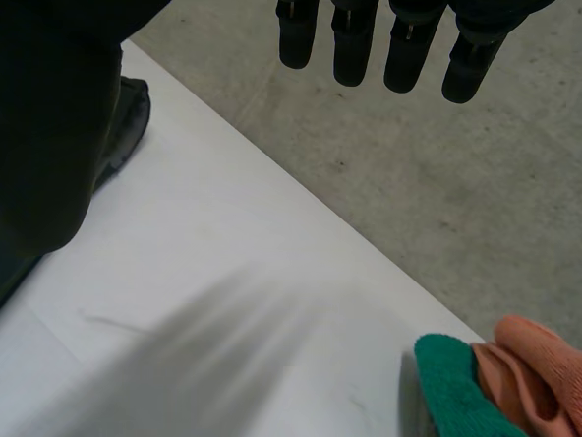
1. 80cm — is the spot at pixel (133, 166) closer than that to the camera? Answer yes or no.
yes
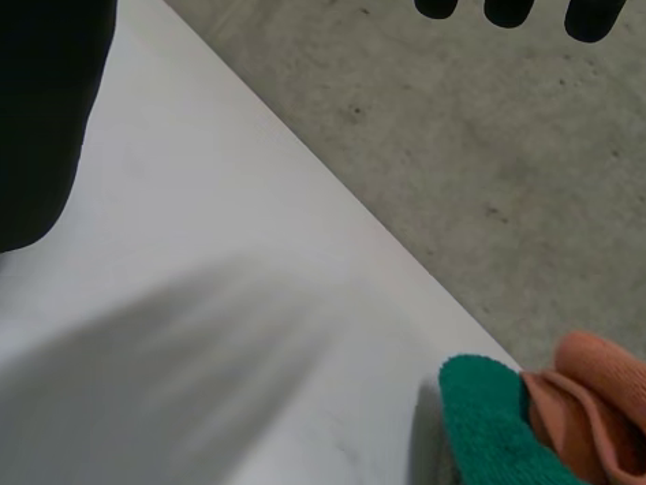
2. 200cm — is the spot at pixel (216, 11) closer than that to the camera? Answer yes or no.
yes
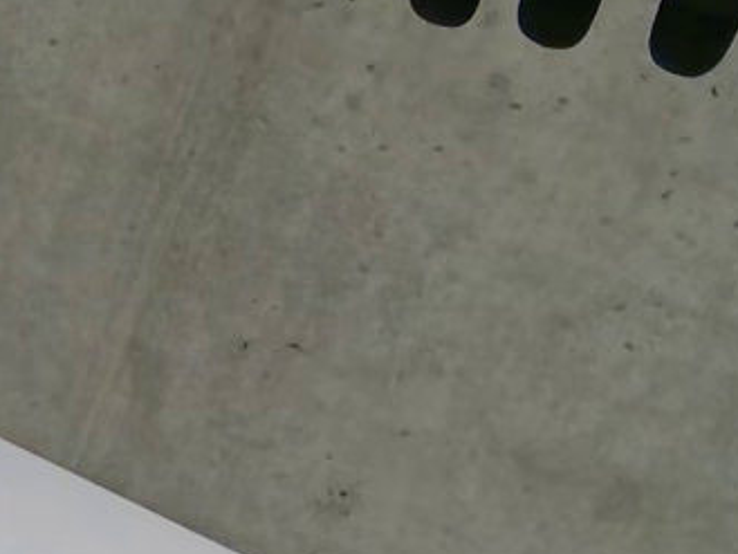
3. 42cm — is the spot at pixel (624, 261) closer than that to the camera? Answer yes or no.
no
